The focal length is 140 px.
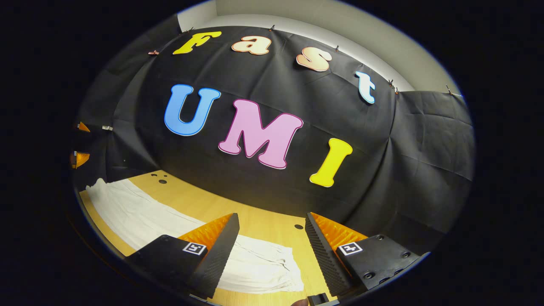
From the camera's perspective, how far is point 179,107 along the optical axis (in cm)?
63.1

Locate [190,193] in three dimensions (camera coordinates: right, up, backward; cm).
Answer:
(-49.0, -24.8, -68.2)

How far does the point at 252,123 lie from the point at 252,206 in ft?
1.886

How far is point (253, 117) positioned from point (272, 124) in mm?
110

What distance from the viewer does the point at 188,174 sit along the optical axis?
74.9 cm

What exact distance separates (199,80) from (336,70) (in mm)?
863

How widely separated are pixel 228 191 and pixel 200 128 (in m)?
0.458

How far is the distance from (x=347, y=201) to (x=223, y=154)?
36.67 inches

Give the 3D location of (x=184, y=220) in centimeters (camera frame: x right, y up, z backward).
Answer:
(-37.3, -30.9, -42.8)

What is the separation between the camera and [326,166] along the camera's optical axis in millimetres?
779

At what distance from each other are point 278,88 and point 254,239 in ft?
2.787

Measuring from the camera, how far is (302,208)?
2.772 feet

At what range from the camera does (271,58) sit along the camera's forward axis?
60.4cm

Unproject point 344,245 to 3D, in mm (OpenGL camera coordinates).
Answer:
(48, -68, -63)

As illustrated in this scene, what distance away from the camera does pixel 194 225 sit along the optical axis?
42.8 cm

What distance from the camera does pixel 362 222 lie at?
82.5cm

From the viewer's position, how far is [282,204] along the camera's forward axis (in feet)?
2.716

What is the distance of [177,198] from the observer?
568mm
